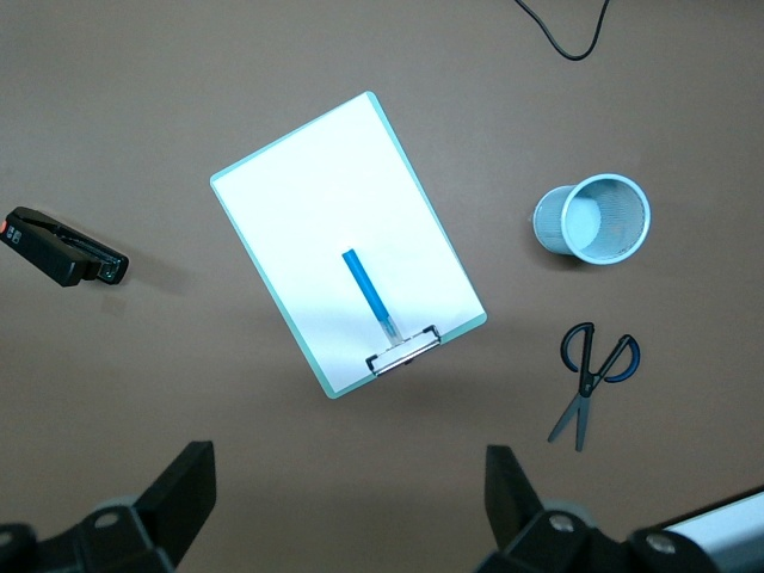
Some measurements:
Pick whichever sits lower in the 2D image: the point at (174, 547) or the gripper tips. The point at (174, 547).
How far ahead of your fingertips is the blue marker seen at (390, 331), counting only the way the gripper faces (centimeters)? 39.9
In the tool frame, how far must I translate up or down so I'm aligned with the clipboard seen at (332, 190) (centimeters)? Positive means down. -13.1
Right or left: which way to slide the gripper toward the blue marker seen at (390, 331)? right
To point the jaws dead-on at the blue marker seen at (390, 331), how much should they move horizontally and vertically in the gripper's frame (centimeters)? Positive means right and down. 2.2, 3.9
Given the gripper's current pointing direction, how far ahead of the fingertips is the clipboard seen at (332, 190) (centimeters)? 40.8
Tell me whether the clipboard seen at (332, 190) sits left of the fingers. Yes.
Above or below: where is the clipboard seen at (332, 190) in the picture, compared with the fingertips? Above.
